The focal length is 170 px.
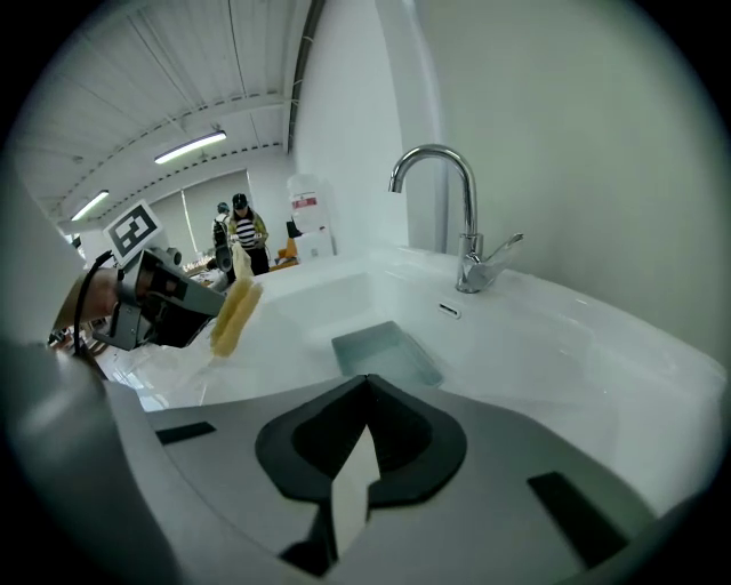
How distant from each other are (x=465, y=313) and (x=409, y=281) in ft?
0.499

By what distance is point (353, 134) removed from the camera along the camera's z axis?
62.8 centimetres

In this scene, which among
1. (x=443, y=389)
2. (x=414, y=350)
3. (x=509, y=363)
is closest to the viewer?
(x=509, y=363)

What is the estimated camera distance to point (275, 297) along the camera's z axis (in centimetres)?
43.5

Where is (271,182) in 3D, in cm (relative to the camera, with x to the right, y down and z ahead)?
(-215.3, -244.8, 324.0)

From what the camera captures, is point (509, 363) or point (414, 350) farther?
point (414, 350)

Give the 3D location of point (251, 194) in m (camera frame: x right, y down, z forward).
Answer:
(-2.582, -2.158, 3.180)

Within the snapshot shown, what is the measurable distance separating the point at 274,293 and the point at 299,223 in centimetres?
111.0

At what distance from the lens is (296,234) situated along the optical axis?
11.076ft

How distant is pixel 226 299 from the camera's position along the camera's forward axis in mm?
170

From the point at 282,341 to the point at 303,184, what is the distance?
50.61 inches

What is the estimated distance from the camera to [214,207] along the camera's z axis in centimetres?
298.3

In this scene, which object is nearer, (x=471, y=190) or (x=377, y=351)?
(x=471, y=190)

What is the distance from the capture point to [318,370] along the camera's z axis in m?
0.347

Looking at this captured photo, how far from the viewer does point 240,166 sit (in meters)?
2.868

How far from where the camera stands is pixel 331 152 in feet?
3.071

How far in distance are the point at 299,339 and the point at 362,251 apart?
450 mm

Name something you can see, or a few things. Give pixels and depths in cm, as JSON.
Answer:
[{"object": "pan", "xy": [386, 352], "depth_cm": 38.1}, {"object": "chrome faucet", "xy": [468, 257], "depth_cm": 27.8}]
